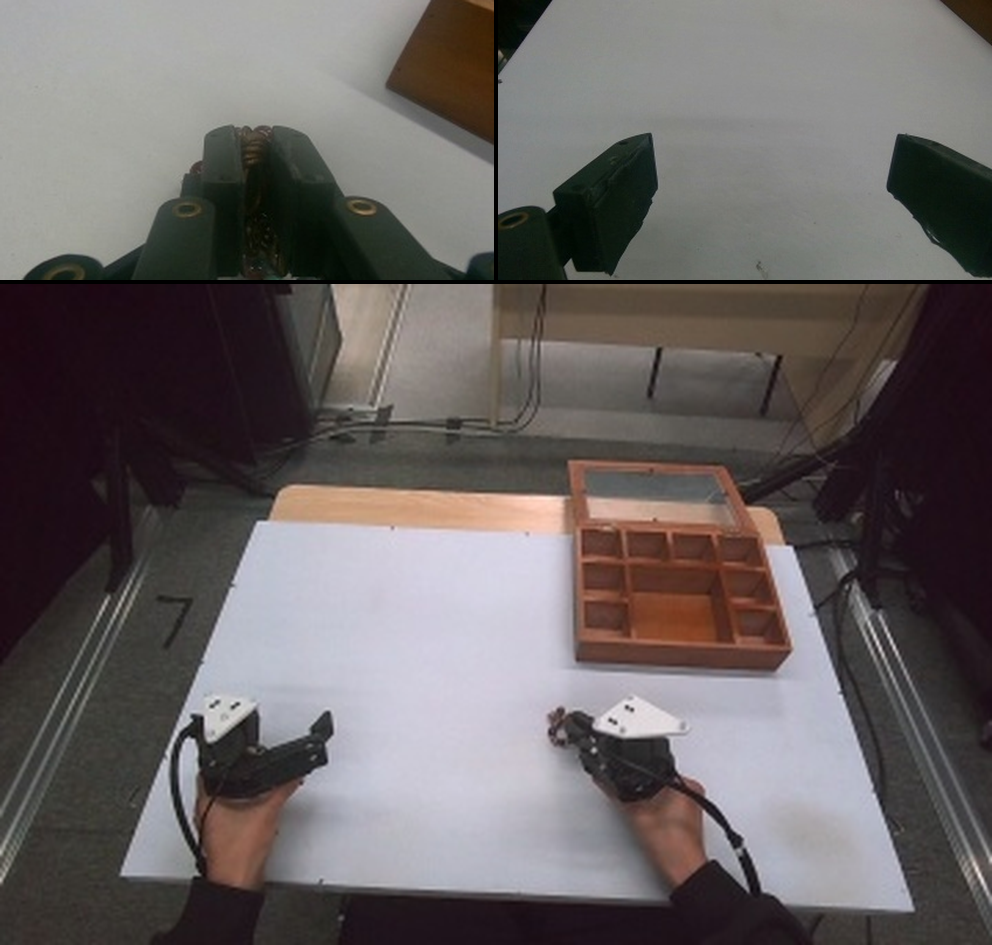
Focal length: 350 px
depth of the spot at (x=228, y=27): 19.5 centimetres
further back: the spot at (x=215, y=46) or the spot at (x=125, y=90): the spot at (x=215, y=46)
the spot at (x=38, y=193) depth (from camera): 12.3 centimetres
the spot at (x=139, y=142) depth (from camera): 14.2 centimetres
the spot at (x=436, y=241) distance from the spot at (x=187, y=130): 10.5 centimetres
